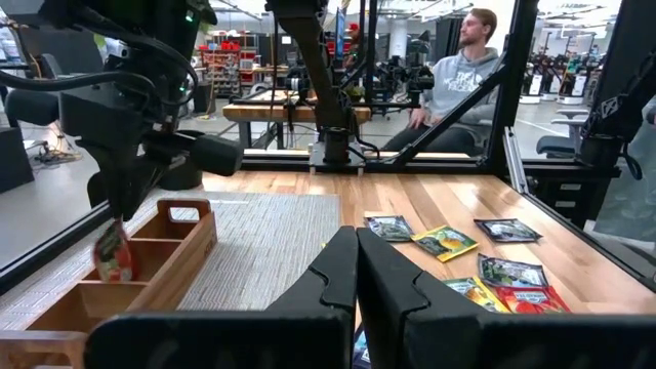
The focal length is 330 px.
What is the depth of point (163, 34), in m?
0.270
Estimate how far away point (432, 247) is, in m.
0.462
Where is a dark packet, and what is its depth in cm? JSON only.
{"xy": [391, 227], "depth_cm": 51.6}
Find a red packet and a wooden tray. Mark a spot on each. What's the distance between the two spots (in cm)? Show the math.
Red packet: at (527, 300), depth ≈ 35.3 cm
Wooden tray: at (171, 244), depth ≈ 37.1 cm
Difference in the image plane ≈ 39.4 cm
Depth difference = 37.1 − 35.3 = 1.8 cm
Straight-line distance = √(difference in the image plane² + depth difference²) = √(39.4² + 1.8²) = 39.4 cm
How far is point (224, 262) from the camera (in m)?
0.419
